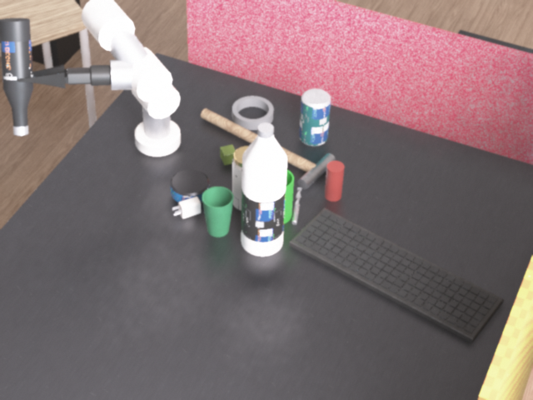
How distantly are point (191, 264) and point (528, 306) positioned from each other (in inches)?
37.40

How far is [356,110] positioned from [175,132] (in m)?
0.586

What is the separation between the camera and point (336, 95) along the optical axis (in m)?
2.924

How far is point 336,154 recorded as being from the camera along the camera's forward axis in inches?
100.95

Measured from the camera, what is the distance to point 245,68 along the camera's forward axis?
9.837 ft

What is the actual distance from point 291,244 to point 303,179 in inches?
7.27

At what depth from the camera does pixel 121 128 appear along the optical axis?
2.611 metres

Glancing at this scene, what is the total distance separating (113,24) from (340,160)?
0.621 meters

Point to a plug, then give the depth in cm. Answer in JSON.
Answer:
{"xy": [188, 207], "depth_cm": 238.2}

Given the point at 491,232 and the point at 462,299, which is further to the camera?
the point at 491,232

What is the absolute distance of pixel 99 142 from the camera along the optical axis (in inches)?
101.29

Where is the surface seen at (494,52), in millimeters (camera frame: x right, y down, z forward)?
(536, -346, 2638)

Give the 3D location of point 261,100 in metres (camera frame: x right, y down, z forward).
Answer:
(-0.013, -0.236, 2.662)

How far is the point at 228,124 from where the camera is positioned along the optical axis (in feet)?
8.512

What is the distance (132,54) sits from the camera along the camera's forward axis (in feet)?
7.431

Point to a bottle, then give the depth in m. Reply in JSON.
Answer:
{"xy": [17, 68], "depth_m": 2.219}

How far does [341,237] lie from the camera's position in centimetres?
234.8

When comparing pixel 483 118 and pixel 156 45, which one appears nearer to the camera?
pixel 483 118

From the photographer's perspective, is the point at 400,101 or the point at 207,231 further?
the point at 400,101
